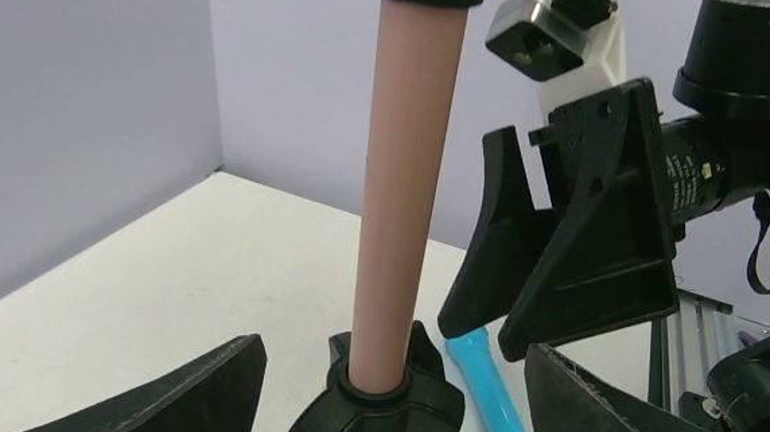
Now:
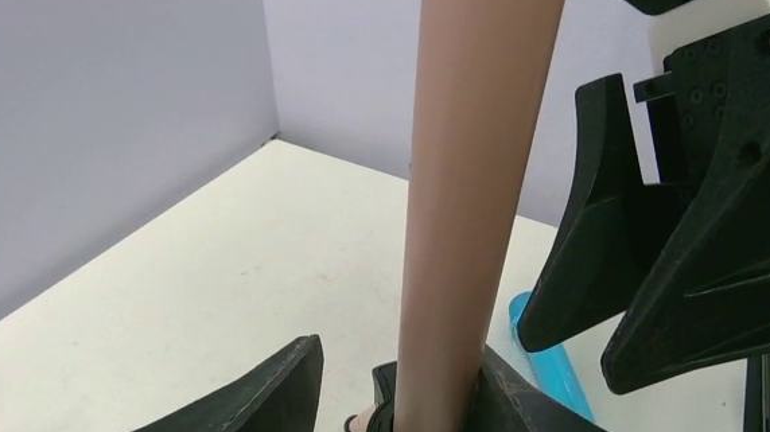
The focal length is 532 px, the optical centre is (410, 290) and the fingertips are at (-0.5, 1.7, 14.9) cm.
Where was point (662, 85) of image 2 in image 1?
[548, 133]
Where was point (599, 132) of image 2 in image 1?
[499, 169]
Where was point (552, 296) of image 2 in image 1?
[464, 297]
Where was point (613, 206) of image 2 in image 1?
[510, 226]
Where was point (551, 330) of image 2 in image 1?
[464, 322]
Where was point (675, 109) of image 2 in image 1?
[558, 152]
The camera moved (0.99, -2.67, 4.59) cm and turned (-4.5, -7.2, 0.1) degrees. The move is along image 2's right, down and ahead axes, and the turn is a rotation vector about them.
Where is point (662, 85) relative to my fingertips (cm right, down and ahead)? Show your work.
Match in image 1: (548, 133)
Lens distortion: too large to triangulate
Estimated depth ≈ 19.7 cm
Right of the camera ≈ 9.5 cm
Down from the camera ≈ -7.7 cm
Offset = (right, down, depth) - fingertips = (9.5, -7.7, 19.7) - (-0.5, 1.7, 14.9) = (10.0, -9.4, 4.8) cm
Between the fingers? no
